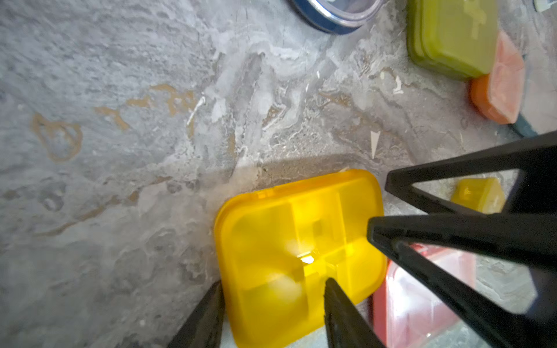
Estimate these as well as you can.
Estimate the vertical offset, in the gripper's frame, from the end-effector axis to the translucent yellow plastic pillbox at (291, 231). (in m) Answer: 0.027 m up
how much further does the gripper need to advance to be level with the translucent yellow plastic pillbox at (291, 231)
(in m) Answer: 0.007 m
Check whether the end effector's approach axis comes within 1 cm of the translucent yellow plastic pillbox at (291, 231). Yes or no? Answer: no
